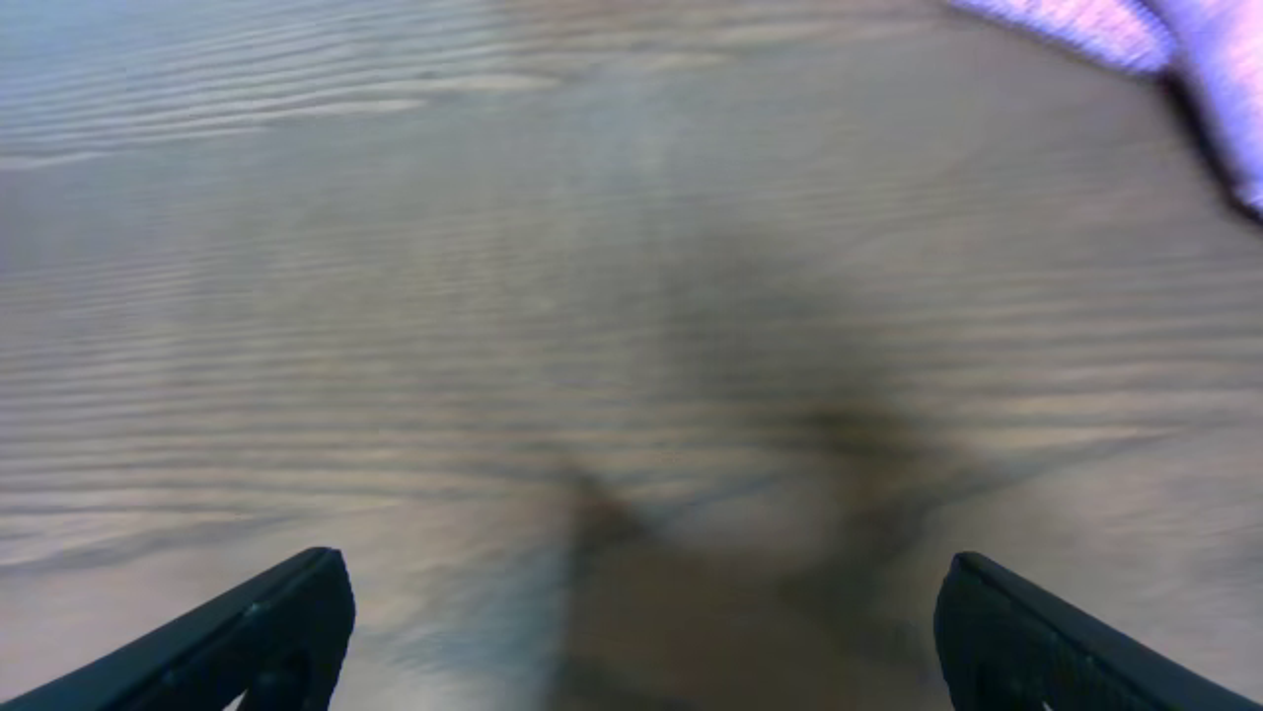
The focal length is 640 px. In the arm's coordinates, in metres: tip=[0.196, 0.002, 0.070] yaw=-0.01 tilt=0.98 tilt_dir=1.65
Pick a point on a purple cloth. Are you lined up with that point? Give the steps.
Purple cloth: at (1187, 38)
Where the gripper would land if lowered straight down: (672, 640)
Gap right in the image ≈ 0.182 m
Gap up in the image ≈ 0.186 m
Image right, in the arm's axes = (cos(yaw), sin(yaw)) = (cos(-0.01), sin(-0.01)) = (1.000, -0.010)
Image up, in the arm's axes = (-sin(yaw), cos(yaw)) = (0.010, 1.000)
Move = gap right * image right + gap up * image up = 0.182 * (1.000, -0.010) + 0.186 * (0.010, 1.000) = (0.184, 0.184) m
Target = tip + move = (0.196, 0.002) + (0.184, 0.184) = (0.380, 0.186) m
Length of the move = sqrt(0.184^2 + 0.184^2) = 0.260 m
Lined up (within 0.02 m)? 0.260 >= 0.02, so no
